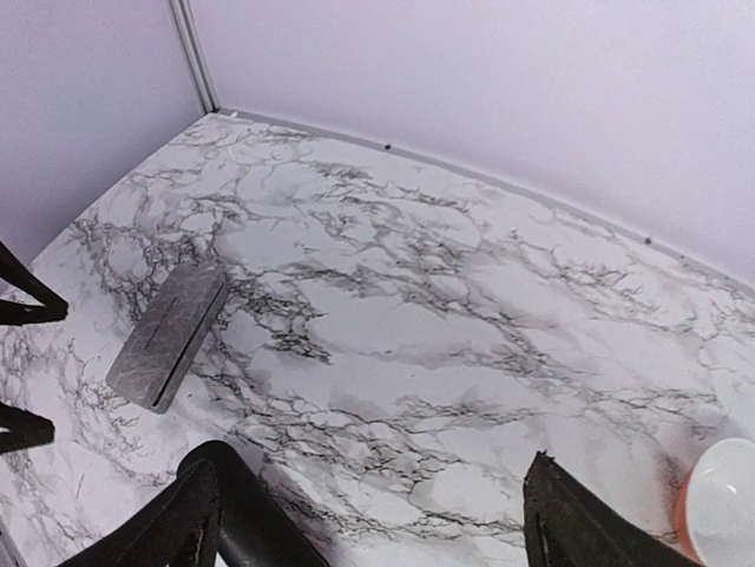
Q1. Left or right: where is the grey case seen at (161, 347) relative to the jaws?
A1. left

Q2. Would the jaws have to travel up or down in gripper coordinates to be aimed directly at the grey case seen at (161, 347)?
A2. down

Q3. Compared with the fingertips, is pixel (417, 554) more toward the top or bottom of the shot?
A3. bottom

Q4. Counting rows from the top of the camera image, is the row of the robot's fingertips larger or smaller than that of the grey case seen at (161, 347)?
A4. larger

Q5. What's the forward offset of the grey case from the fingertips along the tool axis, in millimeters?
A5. 231mm

